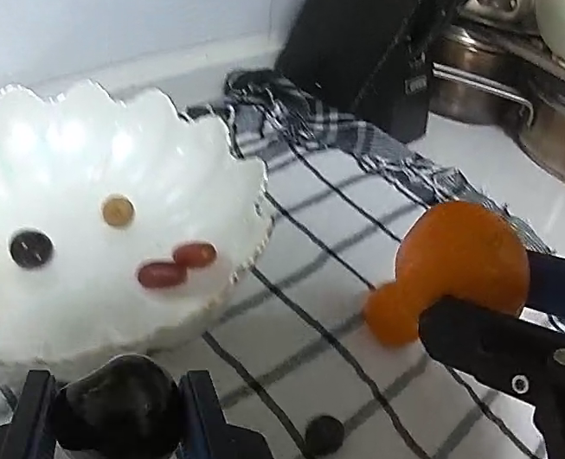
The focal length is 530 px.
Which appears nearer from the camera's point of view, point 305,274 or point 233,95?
point 305,274

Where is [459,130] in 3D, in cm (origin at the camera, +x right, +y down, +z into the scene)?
(22.3, -11.8, 62.1)

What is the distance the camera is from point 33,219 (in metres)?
0.357

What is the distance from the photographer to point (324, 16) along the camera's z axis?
20.07 inches

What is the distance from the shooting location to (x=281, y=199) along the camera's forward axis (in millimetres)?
441

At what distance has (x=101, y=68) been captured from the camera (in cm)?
45.8

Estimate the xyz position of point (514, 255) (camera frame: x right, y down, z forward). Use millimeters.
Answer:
(71, 7, 150)

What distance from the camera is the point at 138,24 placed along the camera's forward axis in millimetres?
462

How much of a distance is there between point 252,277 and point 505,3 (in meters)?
0.455

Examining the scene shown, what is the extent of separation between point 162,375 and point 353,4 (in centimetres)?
45.5

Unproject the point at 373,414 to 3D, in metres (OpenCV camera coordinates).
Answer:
(0.058, 0.105, 0.297)

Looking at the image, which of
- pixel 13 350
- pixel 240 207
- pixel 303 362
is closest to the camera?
pixel 13 350

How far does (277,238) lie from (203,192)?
0.223ft

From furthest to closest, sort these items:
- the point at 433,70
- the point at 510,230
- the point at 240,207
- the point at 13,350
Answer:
the point at 433,70
the point at 240,207
the point at 13,350
the point at 510,230

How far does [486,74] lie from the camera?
591 millimetres

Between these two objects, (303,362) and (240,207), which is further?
(240,207)

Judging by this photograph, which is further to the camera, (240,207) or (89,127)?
(89,127)

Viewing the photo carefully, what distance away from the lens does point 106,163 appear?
1.317ft

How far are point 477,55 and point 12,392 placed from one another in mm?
581

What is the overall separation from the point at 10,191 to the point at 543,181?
1.827ft

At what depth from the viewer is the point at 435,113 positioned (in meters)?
0.640

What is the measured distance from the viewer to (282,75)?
0.543 meters

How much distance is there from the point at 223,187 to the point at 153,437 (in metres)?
0.269
